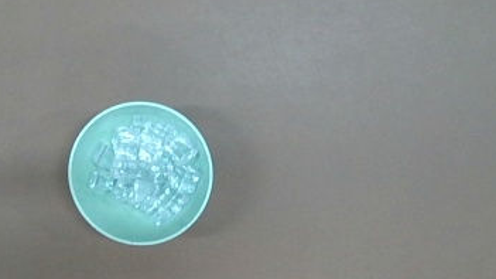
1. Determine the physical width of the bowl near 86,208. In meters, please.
0.136
